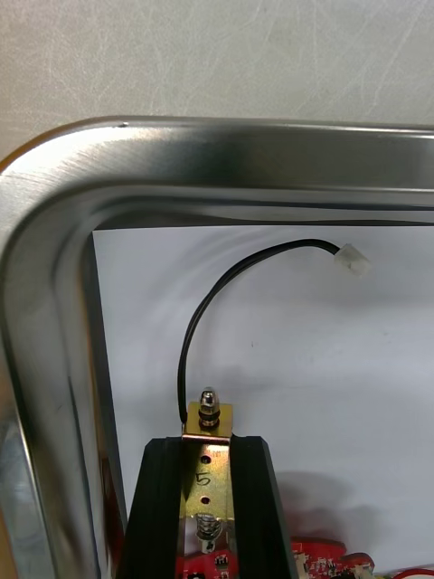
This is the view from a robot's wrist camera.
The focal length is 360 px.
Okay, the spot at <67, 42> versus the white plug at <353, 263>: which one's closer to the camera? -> the spot at <67, 42>
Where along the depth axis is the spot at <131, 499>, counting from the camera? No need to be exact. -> 132 mm
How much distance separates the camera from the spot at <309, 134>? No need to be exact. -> 65 mm
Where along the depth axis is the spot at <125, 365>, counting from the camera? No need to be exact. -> 112 mm
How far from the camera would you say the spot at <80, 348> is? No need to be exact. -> 100 mm
